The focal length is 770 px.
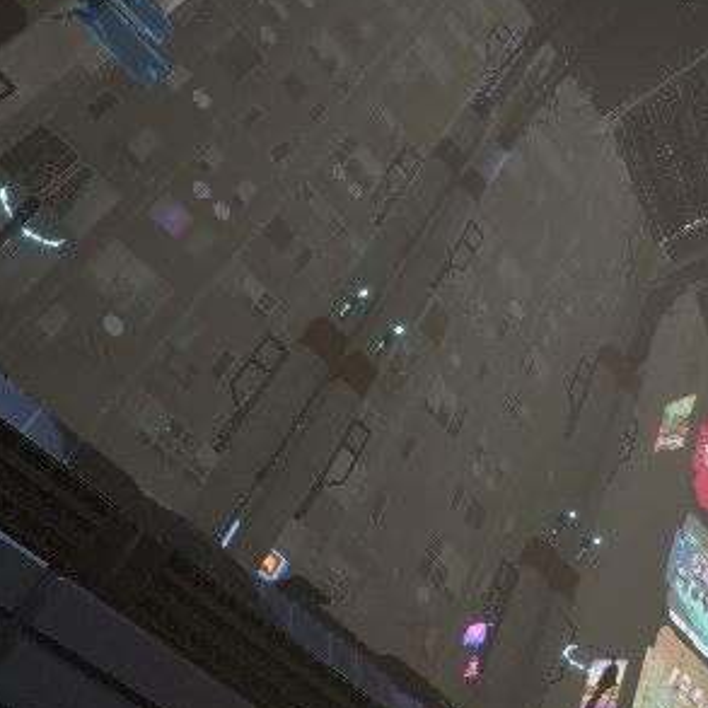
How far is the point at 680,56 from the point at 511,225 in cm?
1335

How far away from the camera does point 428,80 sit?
3872 centimetres

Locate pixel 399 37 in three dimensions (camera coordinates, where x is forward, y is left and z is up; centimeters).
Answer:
(3829, -228, 1367)

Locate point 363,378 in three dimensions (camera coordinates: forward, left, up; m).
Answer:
(20.24, -0.31, -0.76)

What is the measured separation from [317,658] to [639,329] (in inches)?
832

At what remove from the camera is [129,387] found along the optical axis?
23.5 m

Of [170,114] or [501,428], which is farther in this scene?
[501,428]

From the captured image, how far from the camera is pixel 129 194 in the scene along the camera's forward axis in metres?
24.5

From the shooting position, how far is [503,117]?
28.8 m

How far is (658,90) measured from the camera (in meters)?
29.6

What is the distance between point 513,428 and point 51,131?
67.8ft

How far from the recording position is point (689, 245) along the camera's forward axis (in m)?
29.3

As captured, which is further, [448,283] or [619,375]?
[448,283]

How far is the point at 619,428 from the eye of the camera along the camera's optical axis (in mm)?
26732

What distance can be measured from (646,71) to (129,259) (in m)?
19.6

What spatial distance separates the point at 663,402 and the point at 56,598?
43.0 m

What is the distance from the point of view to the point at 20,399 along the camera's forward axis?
38.1 feet

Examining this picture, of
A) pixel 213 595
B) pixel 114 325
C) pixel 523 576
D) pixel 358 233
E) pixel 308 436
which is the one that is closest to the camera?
pixel 213 595

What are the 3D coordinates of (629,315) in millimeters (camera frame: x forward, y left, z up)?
(29560, -10535, 1283)

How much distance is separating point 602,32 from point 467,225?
8624 millimetres

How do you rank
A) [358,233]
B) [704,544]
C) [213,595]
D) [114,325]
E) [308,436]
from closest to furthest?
[213,595] < [308,436] < [114,325] < [358,233] < [704,544]

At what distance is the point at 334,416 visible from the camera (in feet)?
63.2

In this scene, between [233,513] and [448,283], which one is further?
[448,283]
